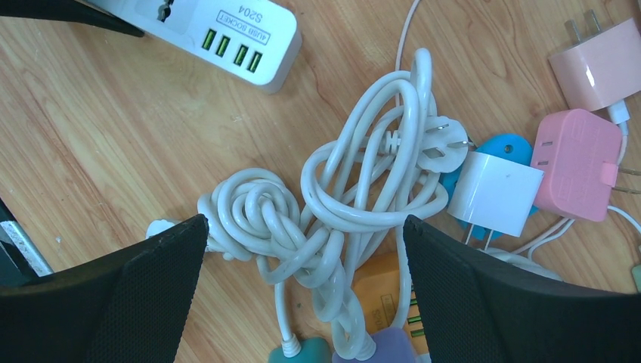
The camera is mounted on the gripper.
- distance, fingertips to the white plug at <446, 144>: 9.6 cm.
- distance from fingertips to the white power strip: 12.5 cm.
